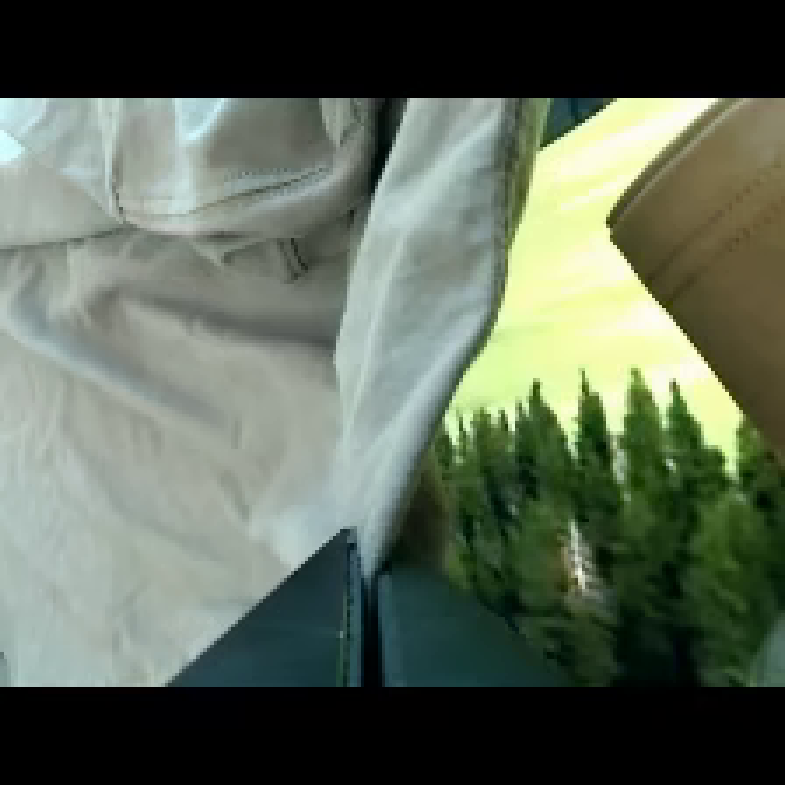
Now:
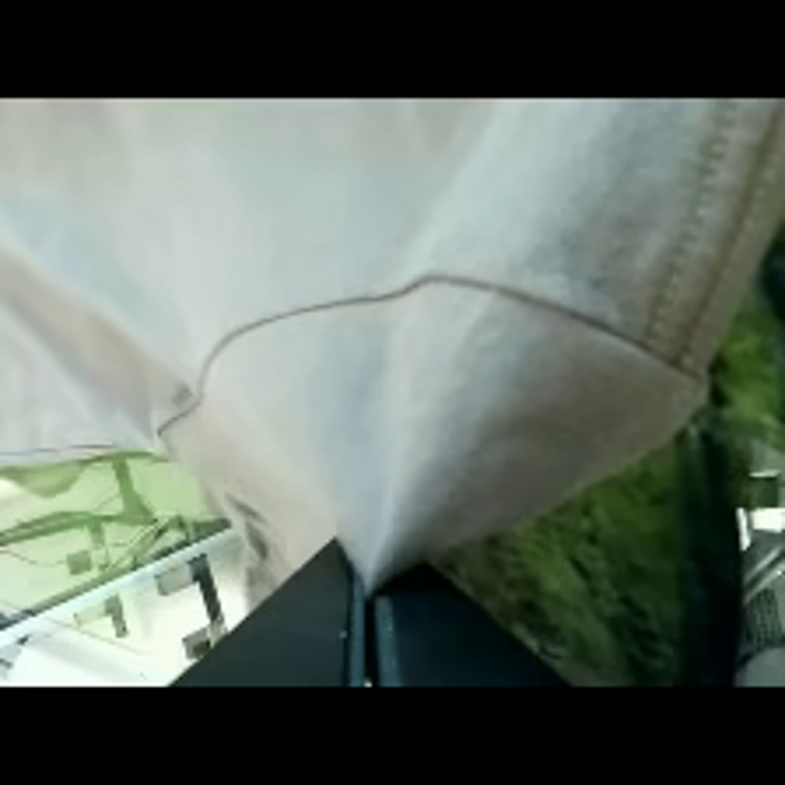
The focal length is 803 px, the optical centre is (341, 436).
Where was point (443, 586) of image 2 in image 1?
on the gripper
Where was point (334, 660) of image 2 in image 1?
on the gripper
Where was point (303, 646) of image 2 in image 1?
on the gripper
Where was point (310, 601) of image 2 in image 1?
on the gripper
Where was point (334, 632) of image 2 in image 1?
on the gripper
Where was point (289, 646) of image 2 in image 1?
on the gripper
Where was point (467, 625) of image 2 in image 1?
on the gripper
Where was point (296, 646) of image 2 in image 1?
on the gripper
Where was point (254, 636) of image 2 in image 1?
on the gripper
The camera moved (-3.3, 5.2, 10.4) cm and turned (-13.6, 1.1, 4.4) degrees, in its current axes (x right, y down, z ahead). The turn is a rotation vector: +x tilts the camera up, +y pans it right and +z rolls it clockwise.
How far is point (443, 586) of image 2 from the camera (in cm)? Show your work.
Match in image 1: it moves with the camera, so can't triangulate
Estimated depth ~ 13.4 cm
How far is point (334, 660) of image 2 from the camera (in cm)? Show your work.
Match in image 1: it moves with the camera, so can't triangulate
Estimated depth ~ 10.7 cm
